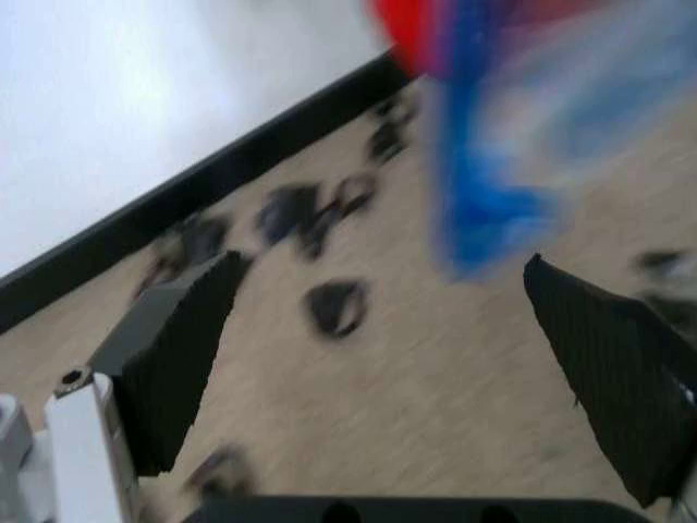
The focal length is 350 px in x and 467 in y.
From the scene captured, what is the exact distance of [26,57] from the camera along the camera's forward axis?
0.311m

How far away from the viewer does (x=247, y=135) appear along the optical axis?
1.458 feet

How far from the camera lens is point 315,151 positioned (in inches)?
18.92

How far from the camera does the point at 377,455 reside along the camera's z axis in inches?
11.54

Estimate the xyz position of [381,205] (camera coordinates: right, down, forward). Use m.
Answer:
(0.042, -0.052, 0.420)

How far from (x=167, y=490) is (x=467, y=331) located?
28.8 centimetres

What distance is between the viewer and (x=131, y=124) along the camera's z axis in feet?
1.235

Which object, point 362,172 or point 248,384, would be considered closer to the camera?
point 248,384

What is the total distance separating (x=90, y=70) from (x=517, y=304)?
17.34 inches

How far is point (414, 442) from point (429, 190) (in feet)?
0.730

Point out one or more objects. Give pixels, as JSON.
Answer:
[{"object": "blurred blue handle", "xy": [479, 208]}]

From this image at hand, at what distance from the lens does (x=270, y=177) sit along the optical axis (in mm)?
470

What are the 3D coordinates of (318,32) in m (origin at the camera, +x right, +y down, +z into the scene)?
(-0.034, -0.208, 0.423)

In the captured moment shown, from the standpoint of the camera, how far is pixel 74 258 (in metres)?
0.413

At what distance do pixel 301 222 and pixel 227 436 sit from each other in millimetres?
194

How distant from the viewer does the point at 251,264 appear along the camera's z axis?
408 mm

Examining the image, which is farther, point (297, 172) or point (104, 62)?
point (297, 172)

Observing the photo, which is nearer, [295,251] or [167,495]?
[167,495]
